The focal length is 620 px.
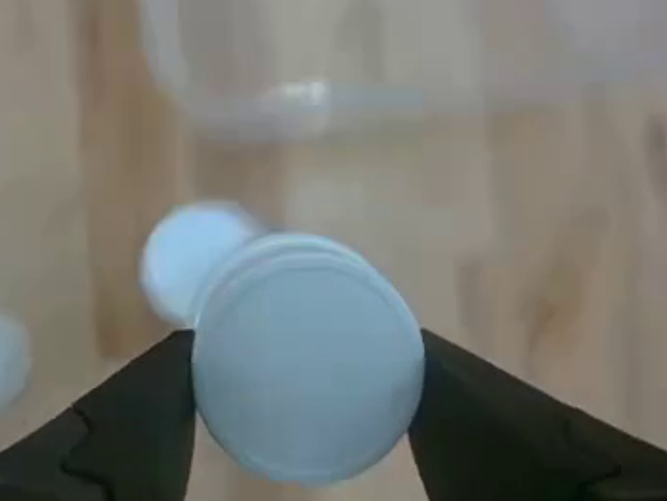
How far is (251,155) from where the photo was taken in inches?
10.21

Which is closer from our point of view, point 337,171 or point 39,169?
point 39,169

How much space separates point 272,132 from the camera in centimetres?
26.2

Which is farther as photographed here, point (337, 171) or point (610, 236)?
point (610, 236)

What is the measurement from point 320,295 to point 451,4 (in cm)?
22.6

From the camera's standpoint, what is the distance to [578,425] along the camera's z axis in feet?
0.245

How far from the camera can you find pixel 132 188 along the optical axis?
0.246 metres

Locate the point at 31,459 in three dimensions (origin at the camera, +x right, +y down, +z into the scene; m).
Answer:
(-0.030, 0.021, 0.058)

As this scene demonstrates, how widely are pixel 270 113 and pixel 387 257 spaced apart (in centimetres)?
7.8

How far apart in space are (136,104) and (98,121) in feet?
0.057

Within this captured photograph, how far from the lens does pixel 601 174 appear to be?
0.298 meters

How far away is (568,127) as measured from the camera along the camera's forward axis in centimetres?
29.6

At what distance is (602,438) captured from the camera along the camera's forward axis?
0.072 metres

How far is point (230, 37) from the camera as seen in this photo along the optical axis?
0.260 metres

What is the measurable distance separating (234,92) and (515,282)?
0.146 metres

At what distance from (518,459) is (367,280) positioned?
3.7cm

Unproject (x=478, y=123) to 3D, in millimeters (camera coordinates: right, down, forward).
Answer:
(62, -56, 285)

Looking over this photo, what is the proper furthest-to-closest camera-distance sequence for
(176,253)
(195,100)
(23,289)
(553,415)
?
1. (195,100)
2. (23,289)
3. (176,253)
4. (553,415)

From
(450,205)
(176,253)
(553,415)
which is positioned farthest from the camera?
(450,205)

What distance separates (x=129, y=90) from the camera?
24.8 centimetres

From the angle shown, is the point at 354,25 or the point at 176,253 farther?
the point at 354,25

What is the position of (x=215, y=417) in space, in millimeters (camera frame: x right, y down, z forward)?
(-18, 26, 95)

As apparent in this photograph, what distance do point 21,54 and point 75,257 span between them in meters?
0.086
